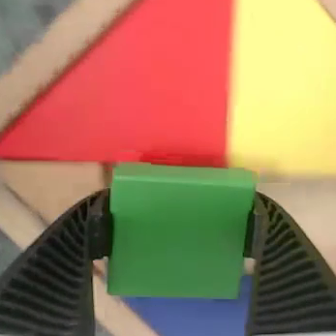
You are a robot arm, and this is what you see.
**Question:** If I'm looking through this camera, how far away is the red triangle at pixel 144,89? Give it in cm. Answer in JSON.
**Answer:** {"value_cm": 12.5}

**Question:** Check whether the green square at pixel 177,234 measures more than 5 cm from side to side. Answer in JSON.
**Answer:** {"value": false}

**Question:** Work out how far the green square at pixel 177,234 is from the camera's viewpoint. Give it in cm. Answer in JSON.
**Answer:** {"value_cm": 11.0}

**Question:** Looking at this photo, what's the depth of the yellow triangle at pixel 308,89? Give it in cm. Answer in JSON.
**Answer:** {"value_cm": 12.7}

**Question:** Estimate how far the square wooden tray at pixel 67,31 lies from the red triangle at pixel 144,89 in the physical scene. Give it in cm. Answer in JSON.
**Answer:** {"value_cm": 2.7}

